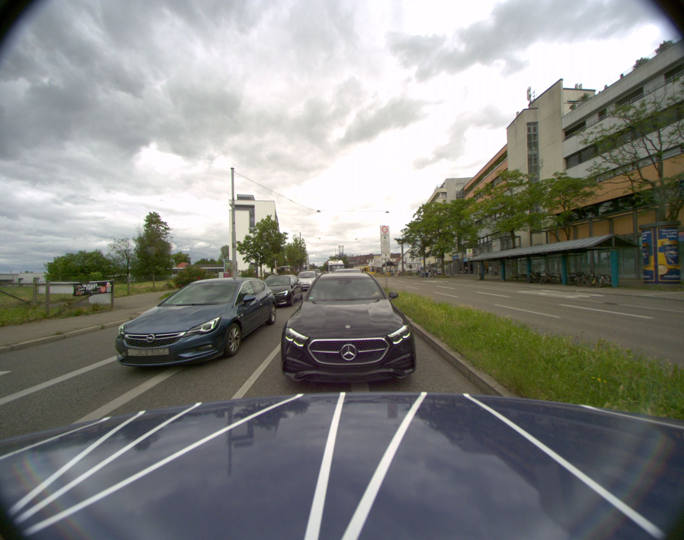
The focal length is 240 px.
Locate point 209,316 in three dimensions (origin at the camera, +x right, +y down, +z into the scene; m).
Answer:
(-2.41, 0.79, 4.33)

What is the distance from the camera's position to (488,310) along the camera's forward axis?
9.94 meters

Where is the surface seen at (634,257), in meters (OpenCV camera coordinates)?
(25.23, -1.29, 20.84)

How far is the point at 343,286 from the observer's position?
4838 millimetres

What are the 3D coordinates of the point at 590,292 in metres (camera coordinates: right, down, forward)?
(16.26, 1.27, 15.83)

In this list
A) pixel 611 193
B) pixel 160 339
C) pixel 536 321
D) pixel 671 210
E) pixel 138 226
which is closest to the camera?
pixel 160 339

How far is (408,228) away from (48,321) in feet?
143

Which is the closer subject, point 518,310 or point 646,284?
point 518,310

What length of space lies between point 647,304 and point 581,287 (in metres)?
7.91

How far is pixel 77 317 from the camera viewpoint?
8.80 m

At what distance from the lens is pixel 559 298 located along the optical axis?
1407cm

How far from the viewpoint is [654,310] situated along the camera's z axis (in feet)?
33.4

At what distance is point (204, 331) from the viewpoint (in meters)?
3.99

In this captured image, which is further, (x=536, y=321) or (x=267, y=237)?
(x=267, y=237)

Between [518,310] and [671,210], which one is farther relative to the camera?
[671,210]

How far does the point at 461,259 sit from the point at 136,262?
6901 cm

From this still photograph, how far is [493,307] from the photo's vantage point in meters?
10.5

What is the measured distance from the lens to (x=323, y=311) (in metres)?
4.22

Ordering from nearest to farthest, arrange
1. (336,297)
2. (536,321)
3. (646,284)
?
1. (336,297)
2. (536,321)
3. (646,284)

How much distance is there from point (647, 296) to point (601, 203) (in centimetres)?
1857

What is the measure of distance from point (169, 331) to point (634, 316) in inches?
565

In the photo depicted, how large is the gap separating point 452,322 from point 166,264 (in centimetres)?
6494

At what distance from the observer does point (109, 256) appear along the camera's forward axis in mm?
43431
